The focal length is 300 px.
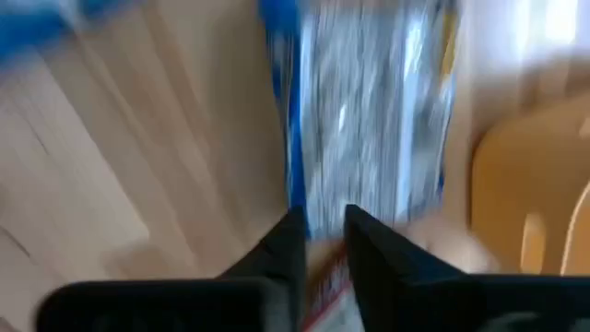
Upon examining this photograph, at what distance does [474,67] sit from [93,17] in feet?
0.698

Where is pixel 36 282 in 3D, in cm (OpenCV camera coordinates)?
(-14.2, 6.3, 15.9)

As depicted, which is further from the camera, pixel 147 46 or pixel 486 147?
pixel 486 147

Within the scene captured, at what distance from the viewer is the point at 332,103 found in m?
0.140

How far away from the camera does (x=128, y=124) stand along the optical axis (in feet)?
0.474

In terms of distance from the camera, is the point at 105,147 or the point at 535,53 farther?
the point at 535,53

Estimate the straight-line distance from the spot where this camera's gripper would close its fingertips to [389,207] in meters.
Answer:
0.075

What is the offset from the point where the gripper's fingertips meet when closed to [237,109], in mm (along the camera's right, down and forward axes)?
(-44, -49, 49)

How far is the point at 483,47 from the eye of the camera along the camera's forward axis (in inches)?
7.51

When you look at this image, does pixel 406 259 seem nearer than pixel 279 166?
Yes

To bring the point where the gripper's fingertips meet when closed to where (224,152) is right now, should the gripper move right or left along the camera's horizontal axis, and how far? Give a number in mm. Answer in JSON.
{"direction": "left", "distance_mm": 53}

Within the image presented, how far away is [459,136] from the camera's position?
0.697 ft

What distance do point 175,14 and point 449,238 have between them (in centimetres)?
25.3

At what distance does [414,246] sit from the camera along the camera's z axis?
73mm

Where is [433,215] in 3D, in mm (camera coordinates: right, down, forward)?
(105, 39, 235)

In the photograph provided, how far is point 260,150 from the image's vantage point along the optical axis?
171 mm

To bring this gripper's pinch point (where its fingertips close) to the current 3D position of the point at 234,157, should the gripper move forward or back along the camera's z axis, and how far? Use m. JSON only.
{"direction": "forward", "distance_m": 0.058}

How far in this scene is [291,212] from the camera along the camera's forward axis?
98 mm

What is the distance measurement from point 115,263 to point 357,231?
0.498ft

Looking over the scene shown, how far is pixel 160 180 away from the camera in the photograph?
16.0 cm

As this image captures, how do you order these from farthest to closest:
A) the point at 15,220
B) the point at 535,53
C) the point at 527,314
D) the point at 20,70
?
the point at 535,53
the point at 15,220
the point at 20,70
the point at 527,314

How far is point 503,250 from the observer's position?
0.212m

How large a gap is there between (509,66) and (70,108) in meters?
0.260

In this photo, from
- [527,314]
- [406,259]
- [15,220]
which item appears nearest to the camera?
[527,314]

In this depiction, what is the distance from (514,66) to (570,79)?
0.199 ft

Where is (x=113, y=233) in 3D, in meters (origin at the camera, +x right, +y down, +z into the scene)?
(-0.103, 0.037, 0.162)
